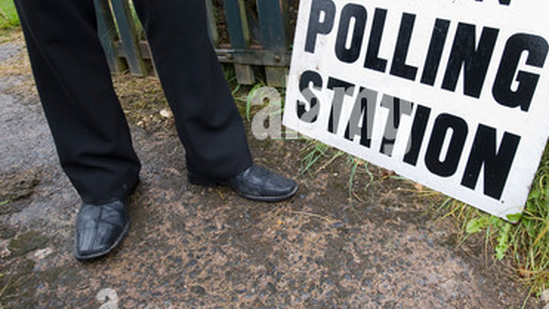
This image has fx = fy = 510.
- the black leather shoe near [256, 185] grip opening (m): 0.088
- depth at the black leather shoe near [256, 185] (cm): 131.0
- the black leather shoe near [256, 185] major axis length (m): 0.279
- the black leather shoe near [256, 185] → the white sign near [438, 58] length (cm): 56.7
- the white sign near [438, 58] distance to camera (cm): 129.8
